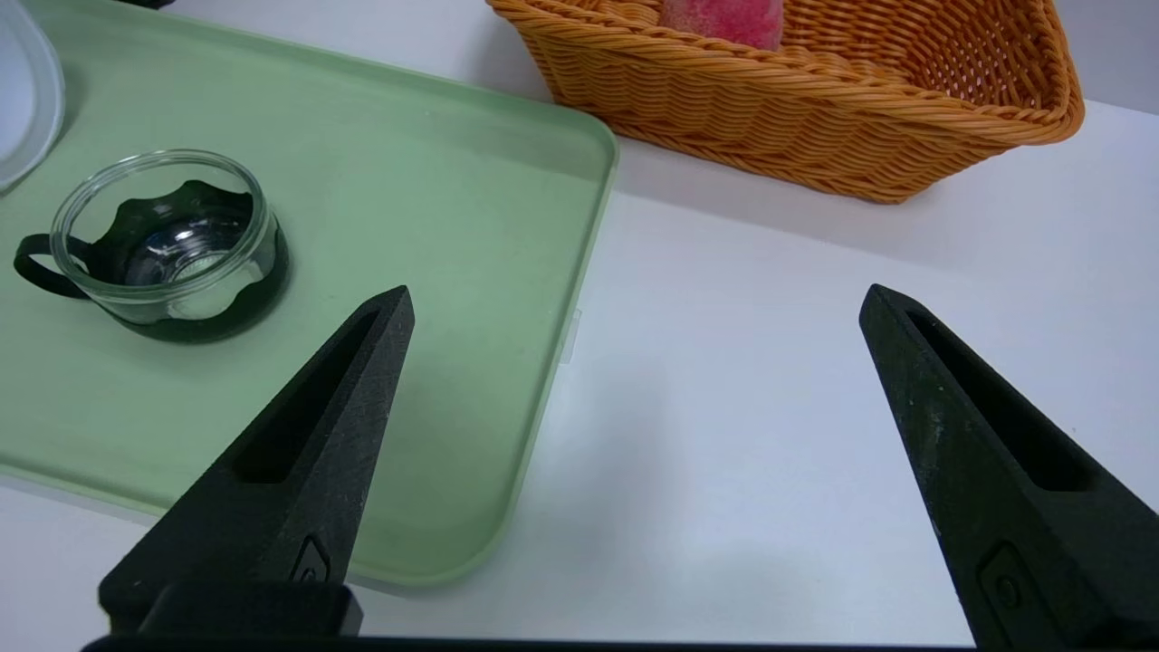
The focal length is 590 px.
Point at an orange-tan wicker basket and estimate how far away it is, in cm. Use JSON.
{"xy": [742, 102], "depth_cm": 29.8}
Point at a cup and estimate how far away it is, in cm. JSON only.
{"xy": [163, 243], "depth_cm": 26.2}
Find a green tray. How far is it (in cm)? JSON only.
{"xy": [436, 179], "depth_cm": 32.4}
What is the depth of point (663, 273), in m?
0.307
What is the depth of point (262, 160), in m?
0.319
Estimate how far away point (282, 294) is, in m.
0.277
